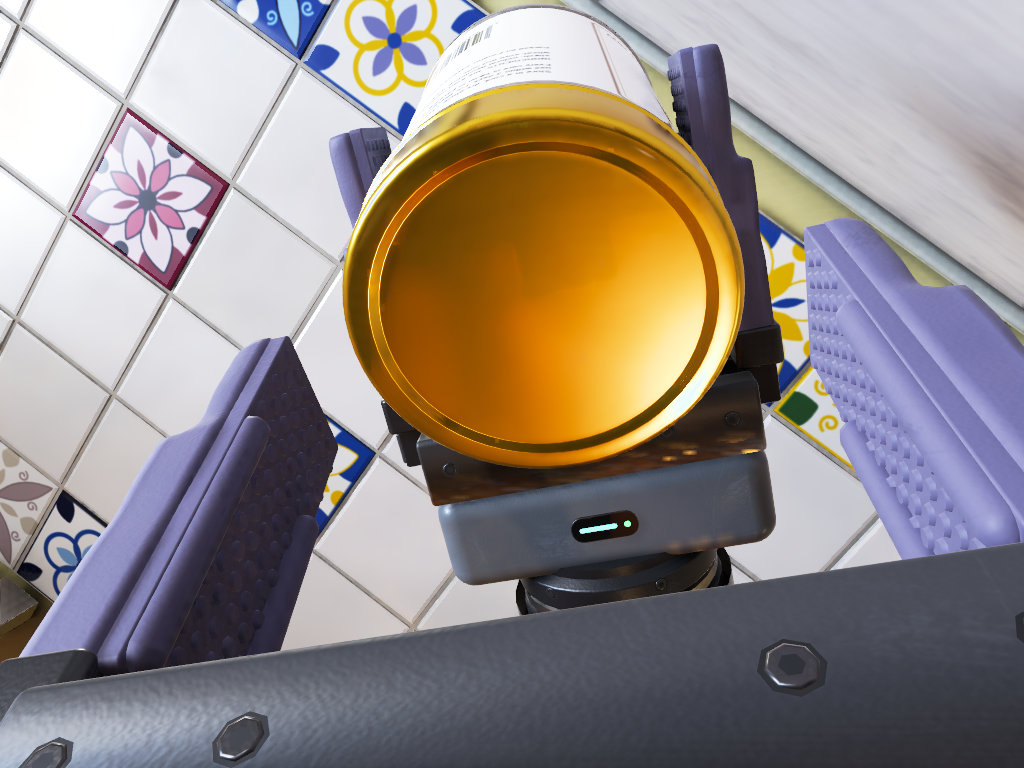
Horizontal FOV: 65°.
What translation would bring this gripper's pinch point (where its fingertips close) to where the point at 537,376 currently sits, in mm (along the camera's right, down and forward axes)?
(-2, 6, 16)

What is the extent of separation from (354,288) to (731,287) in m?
0.07

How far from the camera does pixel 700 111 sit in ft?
0.66

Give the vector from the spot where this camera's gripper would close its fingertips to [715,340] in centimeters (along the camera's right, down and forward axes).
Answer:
(3.4, -0.2, 1.0)

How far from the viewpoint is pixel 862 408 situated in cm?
12.2

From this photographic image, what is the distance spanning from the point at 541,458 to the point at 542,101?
77 millimetres

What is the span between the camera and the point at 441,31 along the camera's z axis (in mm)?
557

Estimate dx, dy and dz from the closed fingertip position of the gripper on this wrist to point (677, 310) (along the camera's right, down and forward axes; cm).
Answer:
(2.6, -0.8, 0.7)

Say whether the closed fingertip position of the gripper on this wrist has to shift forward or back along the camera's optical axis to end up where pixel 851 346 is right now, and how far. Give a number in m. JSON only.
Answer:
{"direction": "back", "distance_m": 0.041}

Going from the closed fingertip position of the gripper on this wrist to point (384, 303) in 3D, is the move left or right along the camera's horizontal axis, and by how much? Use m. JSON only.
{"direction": "left", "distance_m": 0.033}

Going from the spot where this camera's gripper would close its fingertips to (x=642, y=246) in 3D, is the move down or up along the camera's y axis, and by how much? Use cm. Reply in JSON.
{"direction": "up", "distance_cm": 1.9}

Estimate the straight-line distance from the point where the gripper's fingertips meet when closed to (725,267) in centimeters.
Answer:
3.7

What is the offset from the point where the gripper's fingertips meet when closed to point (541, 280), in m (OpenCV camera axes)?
(-0.001, -0.013, 0.004)

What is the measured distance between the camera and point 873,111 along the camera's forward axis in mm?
340

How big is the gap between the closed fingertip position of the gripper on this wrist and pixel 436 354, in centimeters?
2.7

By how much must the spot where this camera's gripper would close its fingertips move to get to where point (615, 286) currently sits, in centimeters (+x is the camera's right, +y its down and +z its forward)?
(1.3, -1.2, 0.5)

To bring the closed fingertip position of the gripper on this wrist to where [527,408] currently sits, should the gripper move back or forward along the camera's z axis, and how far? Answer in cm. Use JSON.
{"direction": "forward", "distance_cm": 2.1}

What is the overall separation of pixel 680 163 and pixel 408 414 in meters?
0.08

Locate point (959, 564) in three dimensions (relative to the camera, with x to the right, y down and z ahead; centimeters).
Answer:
(3.4, 1.4, 6.2)

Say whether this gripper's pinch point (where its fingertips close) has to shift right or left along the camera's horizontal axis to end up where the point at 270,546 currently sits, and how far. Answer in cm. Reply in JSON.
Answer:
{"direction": "left", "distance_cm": 4.6}
